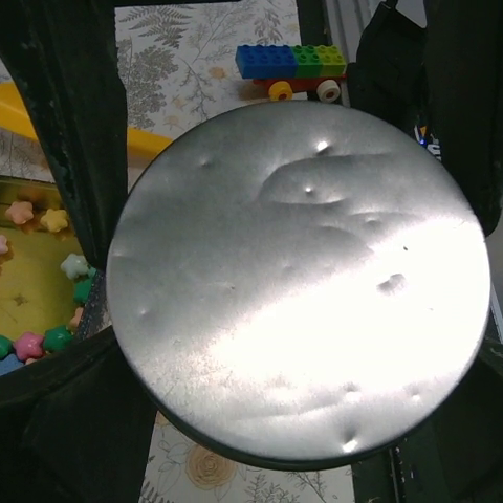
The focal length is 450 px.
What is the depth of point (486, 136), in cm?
9.6
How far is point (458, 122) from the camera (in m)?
0.108
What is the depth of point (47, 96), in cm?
8.2
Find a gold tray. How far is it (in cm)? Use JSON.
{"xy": [8, 304], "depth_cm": 39.2}
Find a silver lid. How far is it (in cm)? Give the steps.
Pixel: (299, 264)
Edges: (191, 130), (405, 432)
Size in pixels = sqrt((405 - 191)**2 + (432 - 130)**2) = 370 px
Physical size ~ 8.0 cm
Depth = focal length * physical size / size in pixels = 450 * 8.0 / 370 = 9.7 cm
